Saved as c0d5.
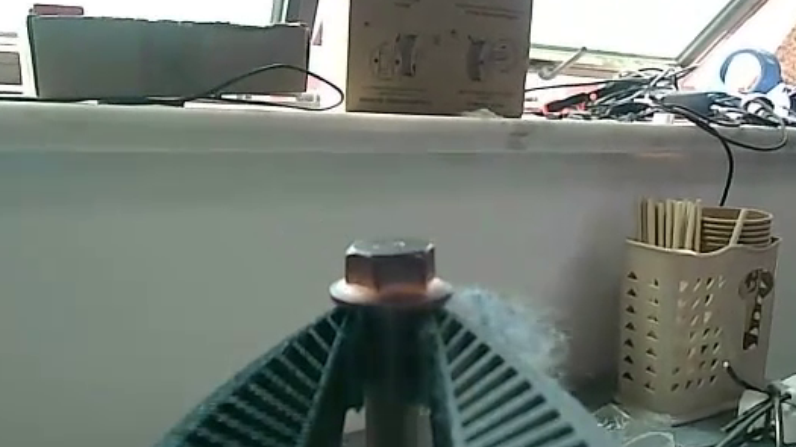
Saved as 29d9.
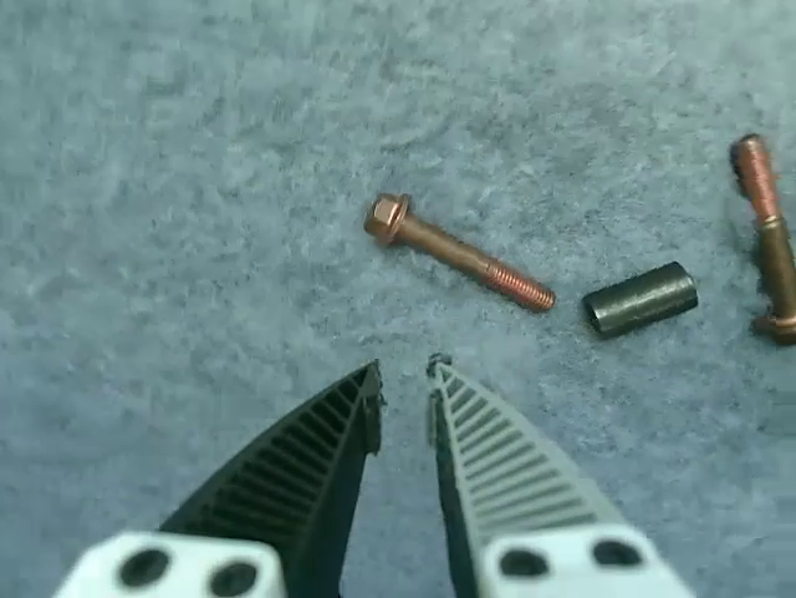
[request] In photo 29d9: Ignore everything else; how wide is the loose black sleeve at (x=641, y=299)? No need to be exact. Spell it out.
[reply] seventeen millimetres
